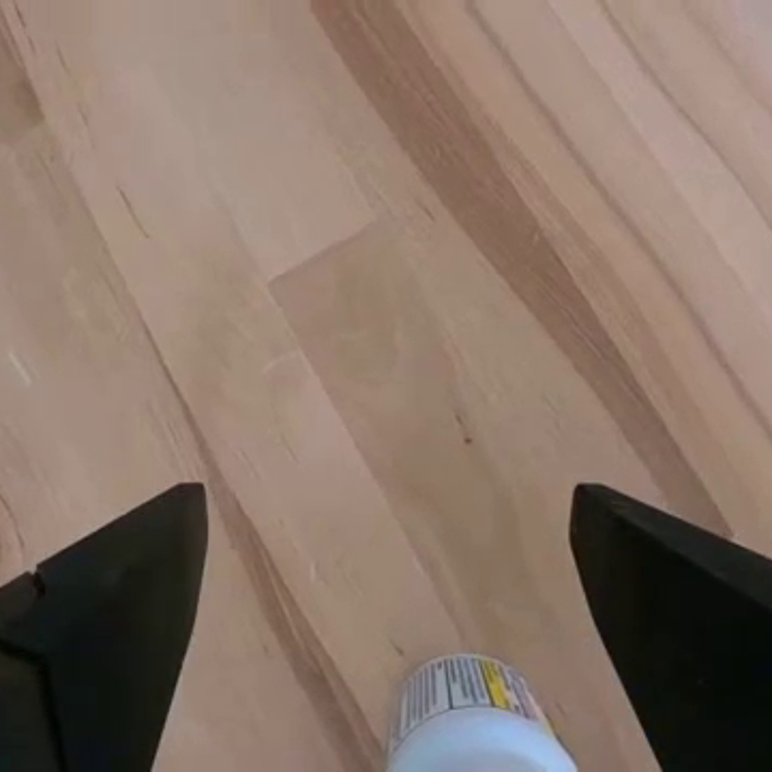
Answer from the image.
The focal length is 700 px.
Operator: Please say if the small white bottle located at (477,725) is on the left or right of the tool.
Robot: right
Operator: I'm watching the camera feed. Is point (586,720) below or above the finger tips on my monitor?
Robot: below
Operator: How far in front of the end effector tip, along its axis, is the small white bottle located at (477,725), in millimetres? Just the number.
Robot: 30
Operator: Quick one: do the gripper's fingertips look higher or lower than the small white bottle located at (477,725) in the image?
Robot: higher
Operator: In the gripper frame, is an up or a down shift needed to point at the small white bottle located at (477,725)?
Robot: down
